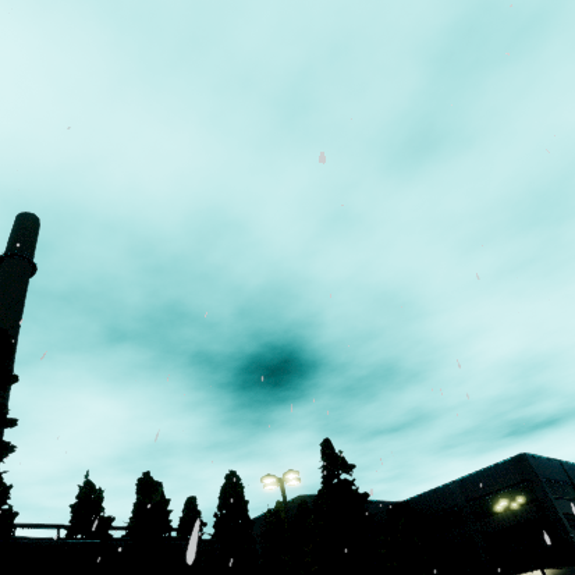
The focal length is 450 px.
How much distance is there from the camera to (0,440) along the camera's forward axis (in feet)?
63.6

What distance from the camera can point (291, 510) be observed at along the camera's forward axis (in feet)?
157

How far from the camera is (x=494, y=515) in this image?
161 feet

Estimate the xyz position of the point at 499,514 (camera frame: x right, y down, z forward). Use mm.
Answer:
(20662, 23045, 48993)

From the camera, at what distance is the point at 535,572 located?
38.1 meters

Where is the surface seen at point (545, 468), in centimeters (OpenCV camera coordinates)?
(2564, 1862, 5037)

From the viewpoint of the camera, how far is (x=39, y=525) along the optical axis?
9.60m

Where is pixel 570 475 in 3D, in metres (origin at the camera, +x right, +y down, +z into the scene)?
(29.38, 20.15, 52.90)

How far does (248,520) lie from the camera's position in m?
37.7

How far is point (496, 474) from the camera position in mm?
50299

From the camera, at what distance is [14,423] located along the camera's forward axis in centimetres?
2058

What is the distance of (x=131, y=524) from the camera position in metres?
37.2
